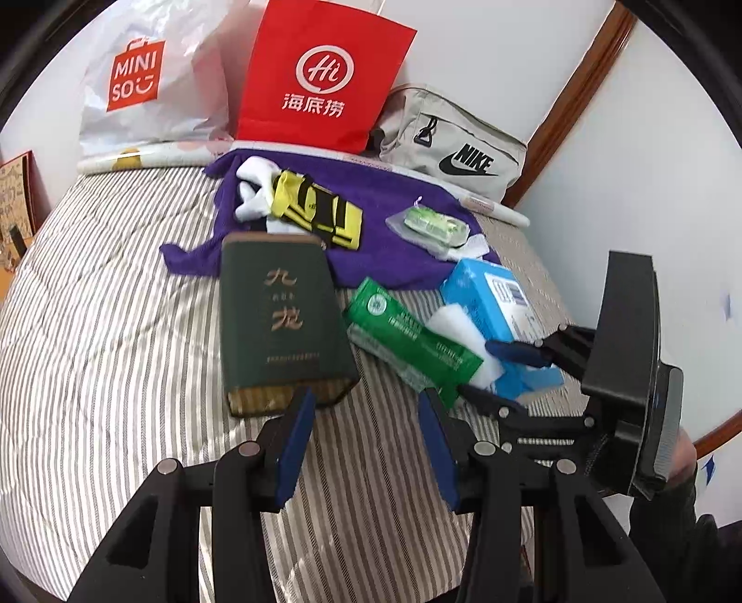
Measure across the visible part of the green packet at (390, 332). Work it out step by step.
Physical size ~ 11.5 cm
Endpoints: (350, 303), (460, 383)
Size in pixels = sqrt((460 - 350)**2 + (383 - 303)**2) = 136 px
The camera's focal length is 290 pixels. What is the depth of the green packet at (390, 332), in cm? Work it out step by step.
Depth = focal length * physical size / size in pixels = 290 * 11.5 / 136 = 24.5 cm
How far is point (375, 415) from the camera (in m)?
0.217
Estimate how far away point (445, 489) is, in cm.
7.3
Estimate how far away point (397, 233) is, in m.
0.348
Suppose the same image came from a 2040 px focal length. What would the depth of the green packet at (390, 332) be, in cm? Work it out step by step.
Depth = focal length * physical size / size in pixels = 2040 * 11.5 / 136 = 172.5 cm
